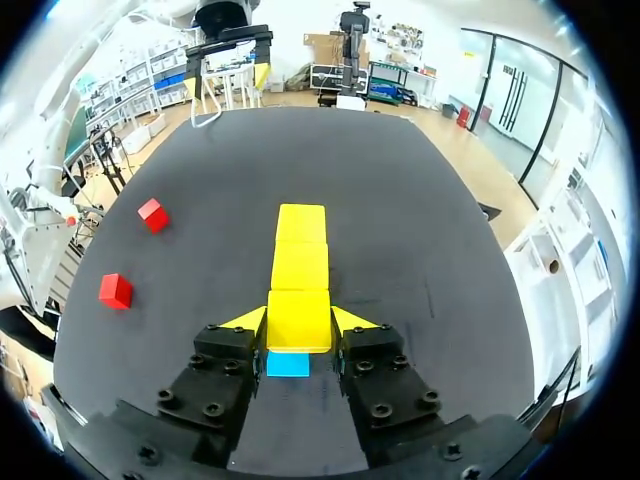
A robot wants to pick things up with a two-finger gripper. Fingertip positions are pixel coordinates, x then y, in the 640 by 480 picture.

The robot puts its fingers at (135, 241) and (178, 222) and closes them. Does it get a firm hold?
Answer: No

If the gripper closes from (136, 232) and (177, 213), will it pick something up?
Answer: Yes

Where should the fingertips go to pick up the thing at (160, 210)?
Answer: [[137, 238], [173, 201]]

